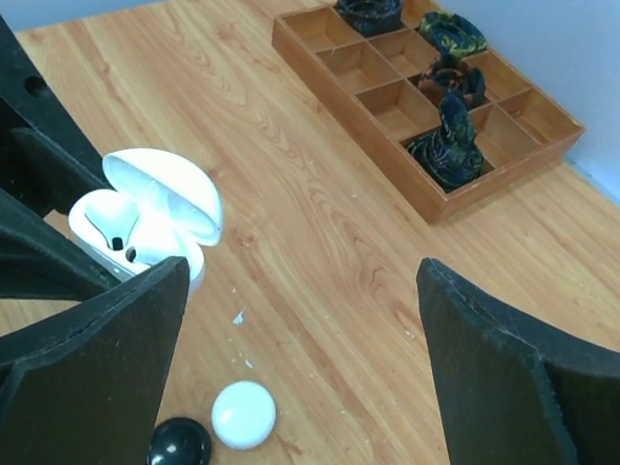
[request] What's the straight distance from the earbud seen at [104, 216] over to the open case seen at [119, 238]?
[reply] The actual distance between the earbud seen at [104, 216] and the open case seen at [119, 238] is close to 0.008 m.
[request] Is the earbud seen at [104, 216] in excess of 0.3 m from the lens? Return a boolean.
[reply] False
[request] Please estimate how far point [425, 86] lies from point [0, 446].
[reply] Straight-line distance, point [425, 86] to point [0, 446]: 0.571 m.
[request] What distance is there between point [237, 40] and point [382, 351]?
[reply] The real-world distance between point [237, 40] and point [382, 351] is approximately 0.466 m.
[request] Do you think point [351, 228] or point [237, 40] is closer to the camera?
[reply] Of point [351, 228] and point [237, 40], the shallower in depth is point [351, 228].
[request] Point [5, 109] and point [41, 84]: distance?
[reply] Point [41, 84] lies at a distance from point [5, 109] of about 0.016 m.
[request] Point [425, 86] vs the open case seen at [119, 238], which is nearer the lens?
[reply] Weighing point [425, 86] against the open case seen at [119, 238] for camera distance, the nearer is the open case seen at [119, 238].
